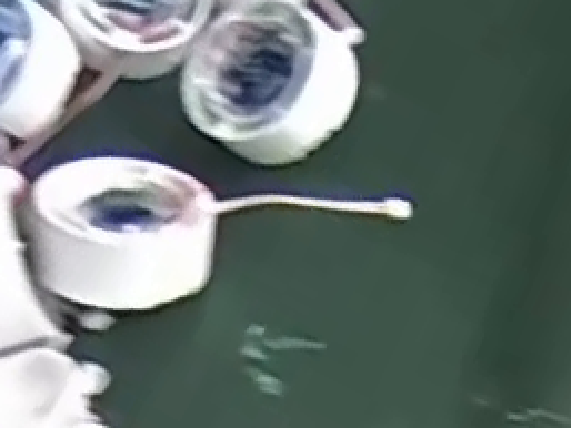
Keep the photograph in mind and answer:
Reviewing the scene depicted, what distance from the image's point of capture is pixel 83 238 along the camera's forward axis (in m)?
0.39

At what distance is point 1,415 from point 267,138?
0.403ft

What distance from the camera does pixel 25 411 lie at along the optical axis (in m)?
0.40

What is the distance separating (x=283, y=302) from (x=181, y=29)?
12.2 cm

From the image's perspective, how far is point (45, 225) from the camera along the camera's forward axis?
0.39m

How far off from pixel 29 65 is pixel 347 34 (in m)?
0.11

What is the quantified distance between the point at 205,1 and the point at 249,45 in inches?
1.59

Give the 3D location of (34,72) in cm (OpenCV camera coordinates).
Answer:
(-8.7, -5.0, 45.2)

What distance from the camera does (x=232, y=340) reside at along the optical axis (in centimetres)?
41.0

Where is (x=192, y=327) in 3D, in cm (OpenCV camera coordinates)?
(-2.9, 3.6, 41.4)

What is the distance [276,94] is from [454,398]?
12.1 cm

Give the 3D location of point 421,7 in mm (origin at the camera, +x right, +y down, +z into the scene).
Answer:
(54, -82, 505)

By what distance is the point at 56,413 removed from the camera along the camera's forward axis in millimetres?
391

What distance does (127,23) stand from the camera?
0.47 m

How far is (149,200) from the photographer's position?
41.6 cm

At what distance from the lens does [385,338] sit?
406 mm

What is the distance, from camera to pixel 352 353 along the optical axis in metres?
0.40

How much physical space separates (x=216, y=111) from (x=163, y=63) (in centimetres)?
4.7
